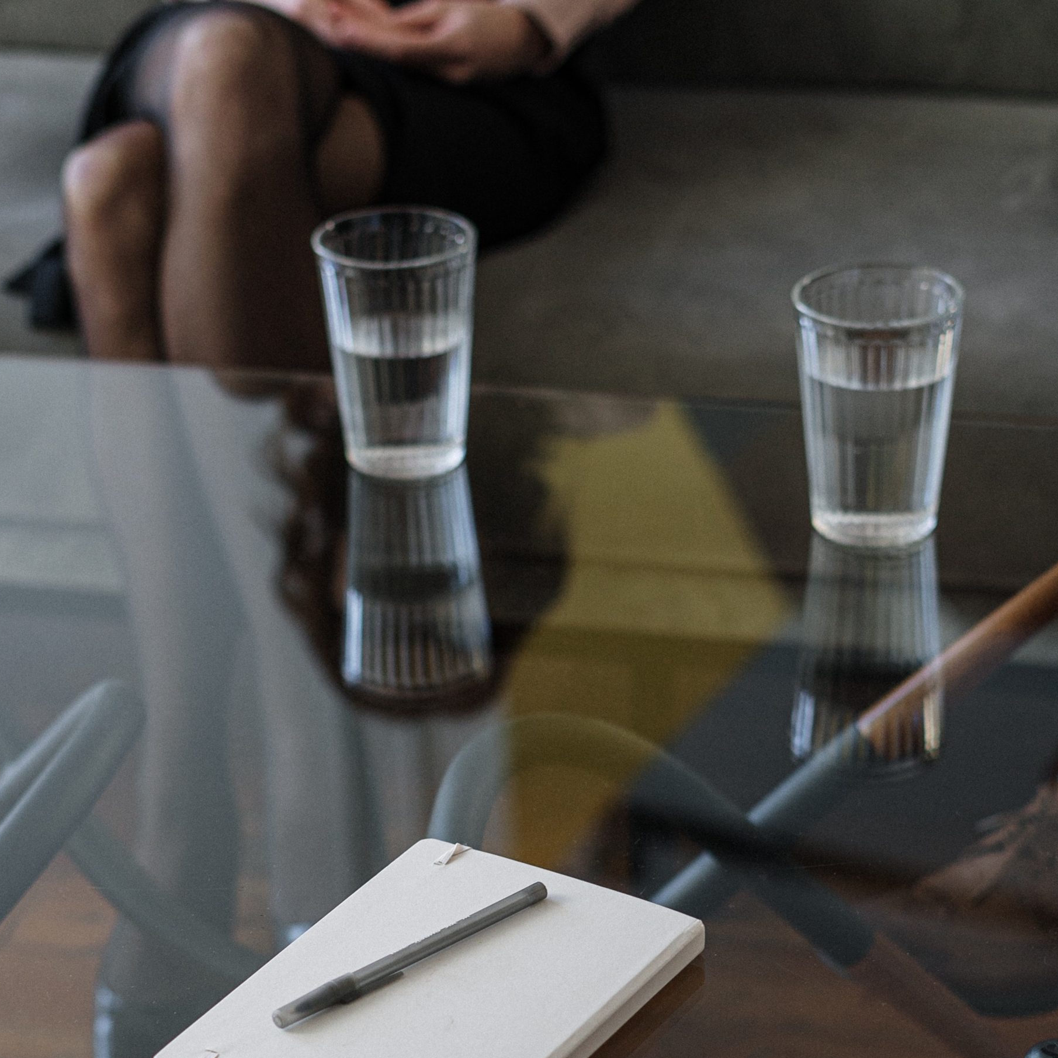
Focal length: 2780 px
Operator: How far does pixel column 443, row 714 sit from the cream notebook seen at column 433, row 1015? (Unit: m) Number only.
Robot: 0.37
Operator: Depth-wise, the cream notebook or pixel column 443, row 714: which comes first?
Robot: cream notebook
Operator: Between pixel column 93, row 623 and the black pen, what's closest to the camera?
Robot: black pen
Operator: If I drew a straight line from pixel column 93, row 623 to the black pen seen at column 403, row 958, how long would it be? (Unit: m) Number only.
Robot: 0.55
